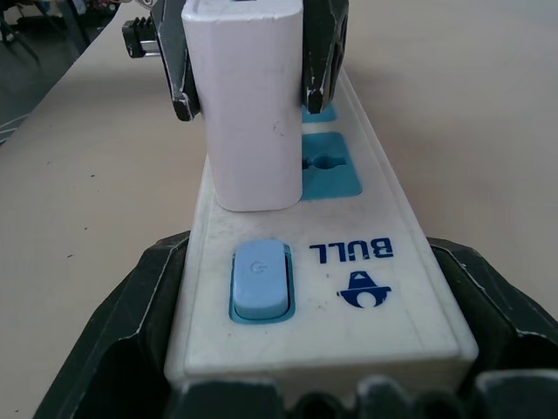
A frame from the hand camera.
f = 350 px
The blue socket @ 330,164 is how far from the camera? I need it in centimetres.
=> The blue socket @ 330,164 sits about 10.9 cm away.
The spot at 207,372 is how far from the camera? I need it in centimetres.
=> The spot at 207,372 sits about 6.1 cm away.
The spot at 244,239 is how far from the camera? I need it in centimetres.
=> The spot at 244,239 sits about 8.3 cm away.
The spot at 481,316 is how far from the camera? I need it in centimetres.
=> The spot at 481,316 sits about 6.5 cm away.
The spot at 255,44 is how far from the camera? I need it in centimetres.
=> The spot at 255,44 sits about 6.8 cm away.
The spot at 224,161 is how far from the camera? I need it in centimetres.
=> The spot at 224,161 sits about 8.3 cm away.
